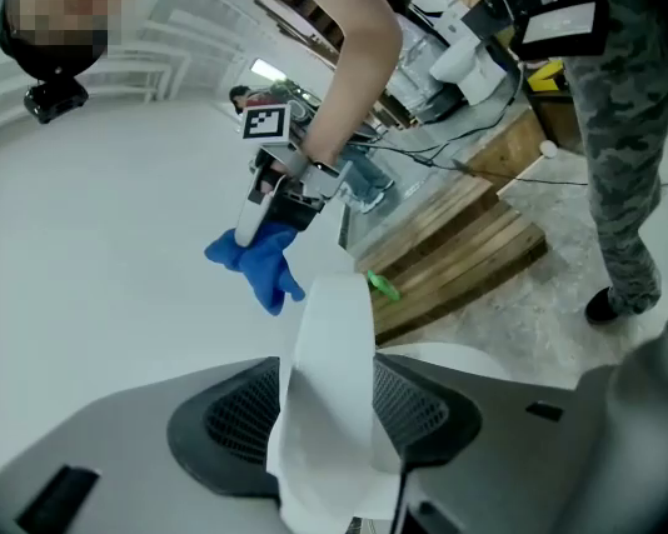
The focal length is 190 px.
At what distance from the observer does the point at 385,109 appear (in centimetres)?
223.6

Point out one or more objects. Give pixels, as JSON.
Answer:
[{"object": "white strip", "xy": [333, 390]}]

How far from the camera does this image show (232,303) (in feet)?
2.300

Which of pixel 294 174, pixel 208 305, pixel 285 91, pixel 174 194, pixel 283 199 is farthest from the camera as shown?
pixel 285 91

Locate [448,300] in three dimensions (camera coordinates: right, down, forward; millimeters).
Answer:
(519, 155, 785)

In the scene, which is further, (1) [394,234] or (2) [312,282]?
(1) [394,234]

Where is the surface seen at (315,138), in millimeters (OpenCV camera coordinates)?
(-24, -182, 234)

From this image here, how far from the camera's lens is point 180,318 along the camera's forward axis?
538 millimetres

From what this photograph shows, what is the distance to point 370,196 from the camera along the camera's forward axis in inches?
60.90

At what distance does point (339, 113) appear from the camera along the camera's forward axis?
0.729ft

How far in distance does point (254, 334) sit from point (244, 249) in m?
0.574

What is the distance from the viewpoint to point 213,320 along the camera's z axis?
614 mm

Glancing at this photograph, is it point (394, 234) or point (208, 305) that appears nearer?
point (208, 305)

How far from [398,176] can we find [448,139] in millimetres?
518

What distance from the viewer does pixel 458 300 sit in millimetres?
778

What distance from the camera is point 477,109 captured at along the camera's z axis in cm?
99.4

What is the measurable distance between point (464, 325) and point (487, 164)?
0.883m

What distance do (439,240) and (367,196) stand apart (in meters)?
0.803
